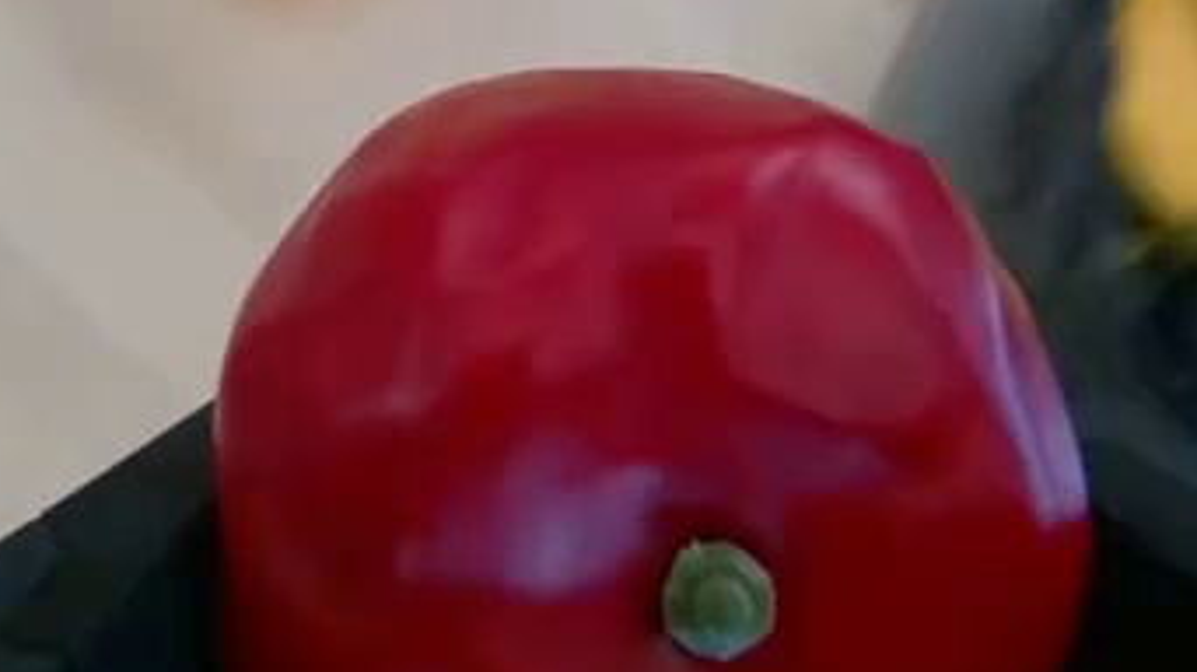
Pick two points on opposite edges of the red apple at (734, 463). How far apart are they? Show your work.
Actual span ≈ 5.5 cm
Opposite edges: (218, 463), (1079, 463)
Span in the image = 1079 - 218 = 861 px
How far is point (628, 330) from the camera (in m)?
0.07
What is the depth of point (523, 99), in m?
0.08
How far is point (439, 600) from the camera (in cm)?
6.5
